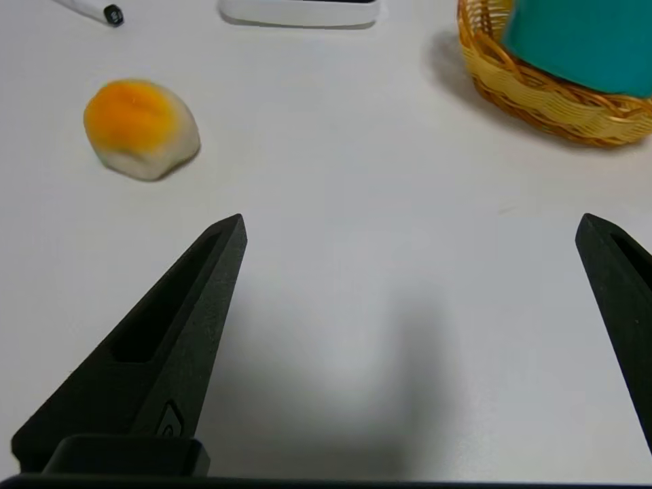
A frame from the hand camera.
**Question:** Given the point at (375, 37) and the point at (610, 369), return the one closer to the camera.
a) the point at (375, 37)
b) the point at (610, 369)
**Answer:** b

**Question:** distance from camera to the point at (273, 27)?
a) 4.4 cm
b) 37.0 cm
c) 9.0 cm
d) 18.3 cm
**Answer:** b

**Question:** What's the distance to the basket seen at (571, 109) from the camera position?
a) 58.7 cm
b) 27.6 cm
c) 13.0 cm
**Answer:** b

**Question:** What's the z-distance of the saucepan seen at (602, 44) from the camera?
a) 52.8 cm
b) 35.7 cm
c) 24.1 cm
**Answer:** c

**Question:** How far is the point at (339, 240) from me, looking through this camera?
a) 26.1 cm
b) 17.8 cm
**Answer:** a

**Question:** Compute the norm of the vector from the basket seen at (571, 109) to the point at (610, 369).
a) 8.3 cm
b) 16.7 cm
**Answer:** b

